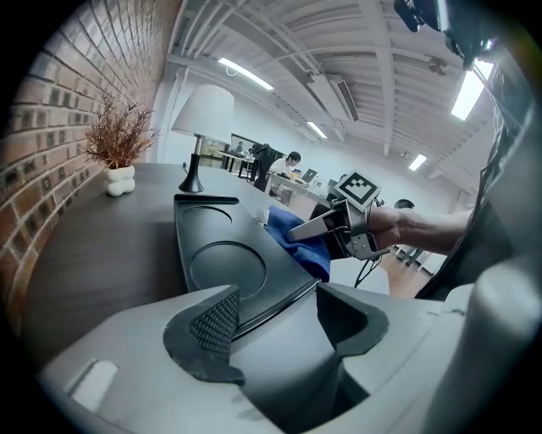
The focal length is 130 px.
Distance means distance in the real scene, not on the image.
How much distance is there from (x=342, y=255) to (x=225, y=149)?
164.29 inches

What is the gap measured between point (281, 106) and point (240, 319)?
433.0 cm

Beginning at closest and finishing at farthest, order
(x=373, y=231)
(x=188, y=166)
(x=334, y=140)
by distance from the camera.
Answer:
(x=373, y=231), (x=188, y=166), (x=334, y=140)

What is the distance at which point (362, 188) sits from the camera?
192 mm

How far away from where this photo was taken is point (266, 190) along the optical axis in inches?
76.53

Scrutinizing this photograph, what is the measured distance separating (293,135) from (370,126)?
8.155ft

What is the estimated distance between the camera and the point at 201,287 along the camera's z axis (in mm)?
109

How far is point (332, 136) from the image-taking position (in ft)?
12.49

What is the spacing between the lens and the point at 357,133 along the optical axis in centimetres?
323.8

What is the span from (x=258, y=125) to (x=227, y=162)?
1511mm

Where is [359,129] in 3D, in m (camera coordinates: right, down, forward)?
(2.561, -2.668, 2.952)

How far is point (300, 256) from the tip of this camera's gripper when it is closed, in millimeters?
97

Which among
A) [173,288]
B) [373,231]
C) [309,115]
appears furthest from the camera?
[309,115]

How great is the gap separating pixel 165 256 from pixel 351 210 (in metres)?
0.32

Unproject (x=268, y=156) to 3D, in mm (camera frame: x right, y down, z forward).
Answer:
(-82, -1068, 2079)

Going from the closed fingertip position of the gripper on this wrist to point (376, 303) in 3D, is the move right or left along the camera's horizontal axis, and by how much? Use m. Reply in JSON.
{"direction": "right", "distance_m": 0.053}

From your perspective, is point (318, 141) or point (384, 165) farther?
point (318, 141)

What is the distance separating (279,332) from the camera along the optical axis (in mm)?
143

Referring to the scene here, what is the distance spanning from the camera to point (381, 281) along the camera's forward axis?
310mm

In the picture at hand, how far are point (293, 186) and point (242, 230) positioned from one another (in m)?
1.48

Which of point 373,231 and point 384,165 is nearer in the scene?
point 373,231

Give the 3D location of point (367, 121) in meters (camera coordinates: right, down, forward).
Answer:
(2.416, -2.510, 2.408)

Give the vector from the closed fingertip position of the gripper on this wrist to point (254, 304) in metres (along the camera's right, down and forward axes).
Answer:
(-0.027, 0.032, 0.002)

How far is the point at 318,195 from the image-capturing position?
4.373 feet

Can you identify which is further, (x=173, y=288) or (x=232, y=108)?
(x=232, y=108)

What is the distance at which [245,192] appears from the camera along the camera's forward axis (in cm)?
61.4

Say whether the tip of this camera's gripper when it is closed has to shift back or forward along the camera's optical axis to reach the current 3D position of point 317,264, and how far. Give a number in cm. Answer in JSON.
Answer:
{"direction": "forward", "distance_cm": 8.2}
